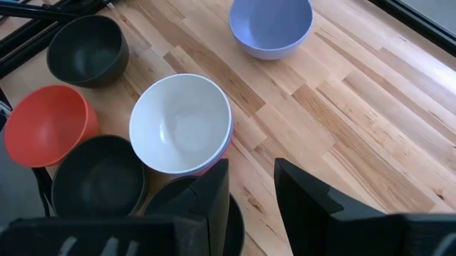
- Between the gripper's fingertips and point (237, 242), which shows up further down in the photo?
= point (237, 242)
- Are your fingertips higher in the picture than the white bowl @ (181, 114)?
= no
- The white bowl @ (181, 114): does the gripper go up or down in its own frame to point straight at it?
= down
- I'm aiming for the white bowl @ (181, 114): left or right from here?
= left
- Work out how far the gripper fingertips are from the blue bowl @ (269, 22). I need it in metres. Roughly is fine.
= 0.44
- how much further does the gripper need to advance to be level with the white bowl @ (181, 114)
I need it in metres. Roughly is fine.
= 0.30
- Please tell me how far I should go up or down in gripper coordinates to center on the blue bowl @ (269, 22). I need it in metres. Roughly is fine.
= up 0.09
